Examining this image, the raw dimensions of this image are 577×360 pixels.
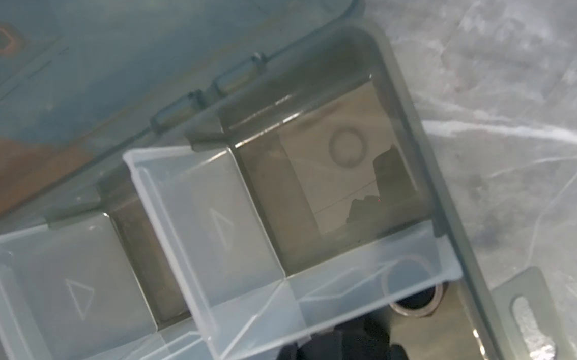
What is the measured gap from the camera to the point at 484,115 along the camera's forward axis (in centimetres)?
11.9

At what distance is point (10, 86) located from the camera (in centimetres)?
19.6

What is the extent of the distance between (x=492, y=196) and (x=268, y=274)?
93 mm

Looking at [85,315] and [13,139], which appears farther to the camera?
[13,139]

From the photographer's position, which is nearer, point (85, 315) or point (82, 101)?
point (85, 315)

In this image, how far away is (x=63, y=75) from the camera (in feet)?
0.602

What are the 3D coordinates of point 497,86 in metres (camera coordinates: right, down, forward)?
(0.078, -0.033, 0.116)

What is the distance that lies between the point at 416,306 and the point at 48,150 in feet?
0.621

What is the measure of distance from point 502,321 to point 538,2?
103mm

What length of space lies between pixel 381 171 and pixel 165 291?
11.8 centimetres

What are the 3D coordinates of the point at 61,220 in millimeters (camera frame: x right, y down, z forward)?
(-92, 15, 160)

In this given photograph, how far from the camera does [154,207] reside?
0.103 m

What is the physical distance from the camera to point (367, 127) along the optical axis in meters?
0.134

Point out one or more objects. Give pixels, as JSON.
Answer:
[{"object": "silver nut", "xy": [412, 302]}]

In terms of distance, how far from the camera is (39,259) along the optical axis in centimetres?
14.8

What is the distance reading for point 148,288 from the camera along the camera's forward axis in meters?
0.181

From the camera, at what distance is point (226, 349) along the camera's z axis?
10.6 cm

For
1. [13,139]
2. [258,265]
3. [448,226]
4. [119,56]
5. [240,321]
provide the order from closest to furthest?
[448,226]
[240,321]
[258,265]
[119,56]
[13,139]
